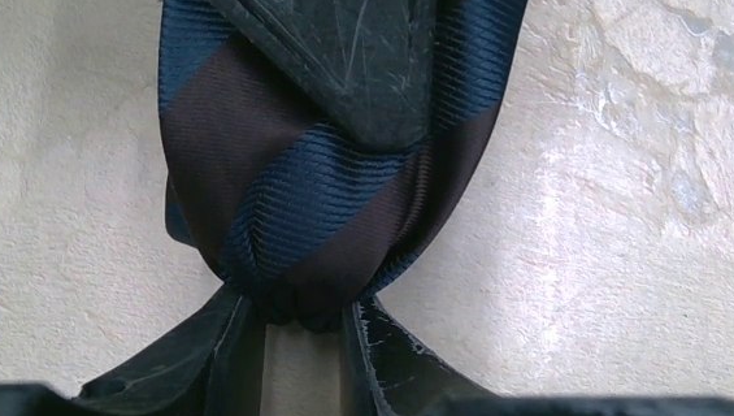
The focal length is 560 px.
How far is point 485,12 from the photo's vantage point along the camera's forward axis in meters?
0.087

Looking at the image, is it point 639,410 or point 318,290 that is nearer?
point 639,410

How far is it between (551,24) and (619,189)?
54mm

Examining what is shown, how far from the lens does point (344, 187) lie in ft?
0.301

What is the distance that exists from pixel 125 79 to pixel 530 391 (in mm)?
145

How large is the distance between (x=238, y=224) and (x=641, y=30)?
0.469ft

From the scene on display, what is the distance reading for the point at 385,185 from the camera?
0.305ft

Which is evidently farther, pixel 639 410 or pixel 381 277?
pixel 381 277

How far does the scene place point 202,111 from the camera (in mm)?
90

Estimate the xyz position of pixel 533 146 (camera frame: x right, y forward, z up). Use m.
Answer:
(0.048, 0.165, 0.018)

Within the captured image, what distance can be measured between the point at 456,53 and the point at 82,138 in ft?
0.394

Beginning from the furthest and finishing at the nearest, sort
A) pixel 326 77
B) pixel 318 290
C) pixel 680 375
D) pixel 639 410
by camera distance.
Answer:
pixel 680 375 → pixel 318 290 → pixel 326 77 → pixel 639 410

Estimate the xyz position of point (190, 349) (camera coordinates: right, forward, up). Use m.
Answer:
(-0.028, 0.088, -0.022)

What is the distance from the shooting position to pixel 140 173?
15.8 centimetres

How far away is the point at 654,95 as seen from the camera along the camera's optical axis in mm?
170

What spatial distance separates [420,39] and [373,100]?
1.2 centimetres

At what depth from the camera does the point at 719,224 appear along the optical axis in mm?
164

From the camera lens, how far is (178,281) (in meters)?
0.153

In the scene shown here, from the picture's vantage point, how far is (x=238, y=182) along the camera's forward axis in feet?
0.307

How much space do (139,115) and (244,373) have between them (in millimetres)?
97

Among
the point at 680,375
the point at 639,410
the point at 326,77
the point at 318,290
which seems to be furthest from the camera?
the point at 680,375

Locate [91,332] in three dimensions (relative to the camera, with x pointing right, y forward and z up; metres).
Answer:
(-0.075, 0.149, -0.034)

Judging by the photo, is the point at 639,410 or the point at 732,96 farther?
the point at 732,96
